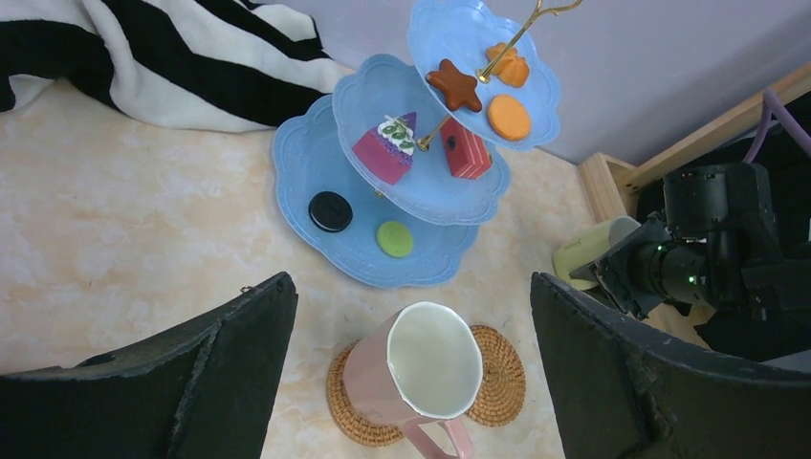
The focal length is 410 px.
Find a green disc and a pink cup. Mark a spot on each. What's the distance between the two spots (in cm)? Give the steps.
Green disc: pixel (395, 241), depth ≈ 46.7 cm
Pink cup: pixel (412, 370), depth ≈ 36.0 cm
Gap in the image plane ≈ 11.1 cm
Depth gap = 46.7 - 36.0 = 10.7 cm
Straight-line distance = √(gap in the image plane² + depth gap²) = √(11.1² + 10.7²) = 15.4 cm
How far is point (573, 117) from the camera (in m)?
0.725
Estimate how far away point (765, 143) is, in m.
0.658
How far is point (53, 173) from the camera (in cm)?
33.5
